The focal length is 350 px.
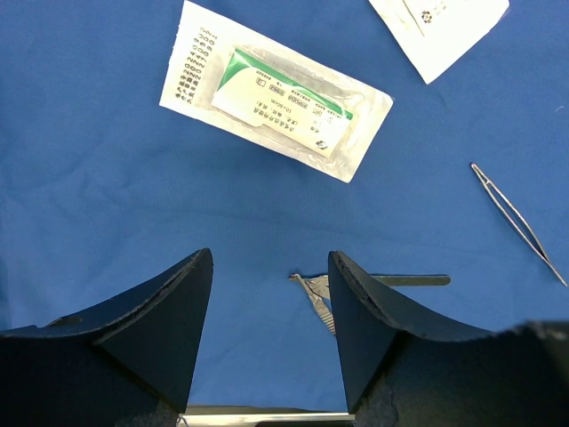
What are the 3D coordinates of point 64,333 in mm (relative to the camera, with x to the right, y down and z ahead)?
(-38, 20, 60)

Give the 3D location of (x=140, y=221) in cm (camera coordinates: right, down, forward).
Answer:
(-9.8, 0.2, 24.1)

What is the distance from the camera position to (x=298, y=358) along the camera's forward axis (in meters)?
0.296

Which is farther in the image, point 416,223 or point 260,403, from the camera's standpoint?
point 260,403

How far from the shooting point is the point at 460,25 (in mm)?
198

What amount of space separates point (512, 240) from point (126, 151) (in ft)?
0.920

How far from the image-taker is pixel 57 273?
254 millimetres

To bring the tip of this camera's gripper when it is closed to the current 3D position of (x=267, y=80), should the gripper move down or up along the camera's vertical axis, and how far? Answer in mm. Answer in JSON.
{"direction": "up", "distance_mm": 97}

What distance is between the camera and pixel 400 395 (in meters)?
0.061

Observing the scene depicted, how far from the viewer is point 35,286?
0.256 m

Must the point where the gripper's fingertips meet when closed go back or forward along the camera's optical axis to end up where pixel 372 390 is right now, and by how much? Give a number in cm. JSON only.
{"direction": "back", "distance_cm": 7.1}

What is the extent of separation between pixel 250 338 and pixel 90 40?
0.234 meters

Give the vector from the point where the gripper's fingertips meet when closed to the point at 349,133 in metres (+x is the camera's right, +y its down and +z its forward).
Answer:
(0.047, -0.069, 0.068)

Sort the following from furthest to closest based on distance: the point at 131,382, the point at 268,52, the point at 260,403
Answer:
the point at 260,403, the point at 268,52, the point at 131,382

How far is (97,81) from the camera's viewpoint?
20.6 cm

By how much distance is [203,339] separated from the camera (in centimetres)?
28.4

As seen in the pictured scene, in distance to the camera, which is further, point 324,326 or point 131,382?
point 324,326

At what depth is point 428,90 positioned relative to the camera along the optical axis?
215mm

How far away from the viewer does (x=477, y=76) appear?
21.3cm

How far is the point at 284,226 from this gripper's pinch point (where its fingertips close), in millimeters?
99

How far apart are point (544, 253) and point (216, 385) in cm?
28.7

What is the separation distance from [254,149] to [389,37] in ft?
0.338

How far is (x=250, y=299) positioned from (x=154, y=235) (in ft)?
0.283

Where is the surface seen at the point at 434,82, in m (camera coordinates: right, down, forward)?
(0.093, -0.083, 0.213)

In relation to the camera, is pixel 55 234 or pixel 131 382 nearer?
pixel 131 382

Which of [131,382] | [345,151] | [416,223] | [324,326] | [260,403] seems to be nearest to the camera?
[131,382]
